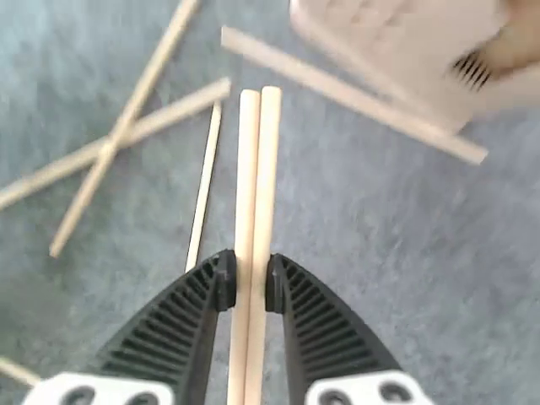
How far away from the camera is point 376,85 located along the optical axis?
252 mm

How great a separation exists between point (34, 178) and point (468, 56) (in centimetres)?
25.0

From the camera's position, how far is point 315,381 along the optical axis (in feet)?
0.259

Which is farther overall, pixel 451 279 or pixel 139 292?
pixel 451 279

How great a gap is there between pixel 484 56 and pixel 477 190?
0.386 ft

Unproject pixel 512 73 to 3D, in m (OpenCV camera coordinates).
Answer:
(0.106, -0.059, 0.173)

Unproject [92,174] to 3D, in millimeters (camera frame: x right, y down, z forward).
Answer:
(-115, -18, 236)

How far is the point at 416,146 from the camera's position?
259 mm

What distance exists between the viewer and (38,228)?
234 millimetres

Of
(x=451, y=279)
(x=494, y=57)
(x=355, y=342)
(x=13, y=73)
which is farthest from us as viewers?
(x=451, y=279)

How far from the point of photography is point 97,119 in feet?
0.773

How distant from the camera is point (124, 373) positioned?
7.9cm

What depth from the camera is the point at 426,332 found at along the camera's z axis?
263 mm

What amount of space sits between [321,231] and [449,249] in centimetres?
9.1

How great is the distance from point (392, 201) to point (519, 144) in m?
0.100

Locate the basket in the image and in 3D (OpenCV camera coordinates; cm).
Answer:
[396, 38], at (6.1, -8.5, 19.7)

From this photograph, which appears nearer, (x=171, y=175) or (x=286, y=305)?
(x=286, y=305)

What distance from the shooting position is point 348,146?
0.254 m
